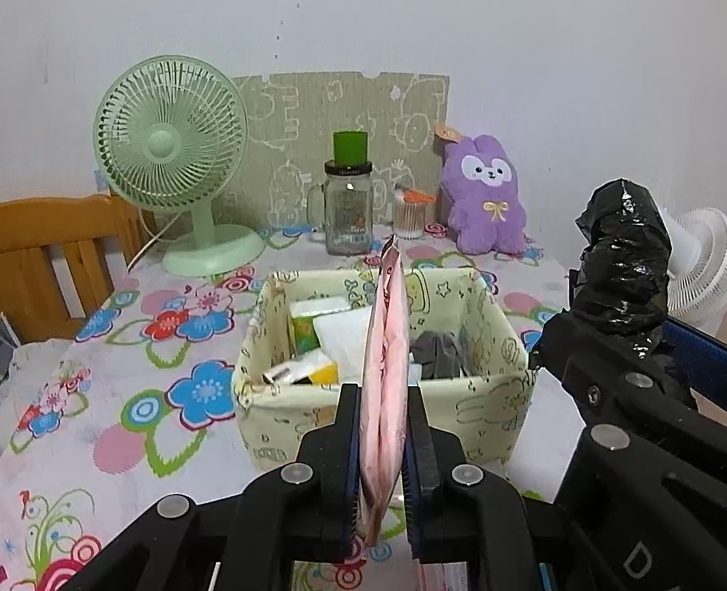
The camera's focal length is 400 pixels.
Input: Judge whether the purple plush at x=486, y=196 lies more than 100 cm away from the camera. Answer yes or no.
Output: no
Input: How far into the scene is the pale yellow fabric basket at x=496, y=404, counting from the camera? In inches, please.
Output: Somewhere near 9.6 in.
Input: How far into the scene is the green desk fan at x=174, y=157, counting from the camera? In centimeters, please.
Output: It's about 43.8 cm away.
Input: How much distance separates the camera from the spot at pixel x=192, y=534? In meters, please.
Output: Around 0.062 m.
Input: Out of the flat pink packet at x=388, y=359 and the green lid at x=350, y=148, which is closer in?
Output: The closer one is the flat pink packet.
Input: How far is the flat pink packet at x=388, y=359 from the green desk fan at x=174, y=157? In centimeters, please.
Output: roughly 45.6 cm
